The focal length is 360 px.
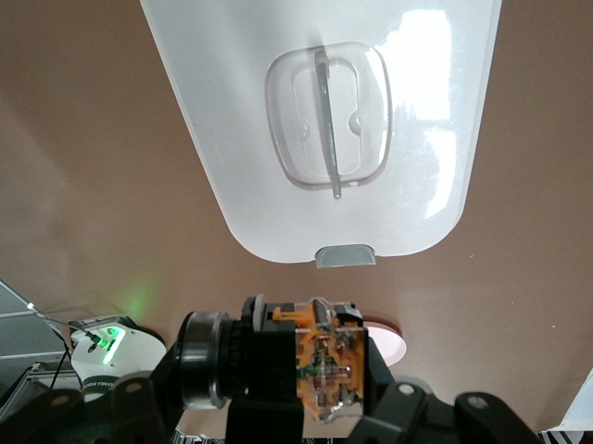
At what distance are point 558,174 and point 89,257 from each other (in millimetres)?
765

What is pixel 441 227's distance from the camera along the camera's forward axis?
13.85 inches

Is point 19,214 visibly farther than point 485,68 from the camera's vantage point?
Yes

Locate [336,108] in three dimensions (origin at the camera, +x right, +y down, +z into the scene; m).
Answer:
(0.029, -0.092, 0.280)

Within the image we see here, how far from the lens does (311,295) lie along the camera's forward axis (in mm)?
689

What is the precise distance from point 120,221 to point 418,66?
513mm

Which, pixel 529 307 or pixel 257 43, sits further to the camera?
pixel 529 307

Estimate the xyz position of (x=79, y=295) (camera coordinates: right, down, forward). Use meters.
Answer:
(-0.456, 0.144, 0.737)

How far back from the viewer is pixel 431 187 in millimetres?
323

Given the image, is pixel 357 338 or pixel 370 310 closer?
pixel 357 338

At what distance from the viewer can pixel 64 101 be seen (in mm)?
451

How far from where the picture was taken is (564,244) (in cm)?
56.7

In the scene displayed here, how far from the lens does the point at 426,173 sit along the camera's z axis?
31.4 centimetres

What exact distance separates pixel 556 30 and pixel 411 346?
2.085 feet

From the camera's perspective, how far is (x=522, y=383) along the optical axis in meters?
0.885

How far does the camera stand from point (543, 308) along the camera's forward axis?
0.680 m

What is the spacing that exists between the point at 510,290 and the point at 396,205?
449mm
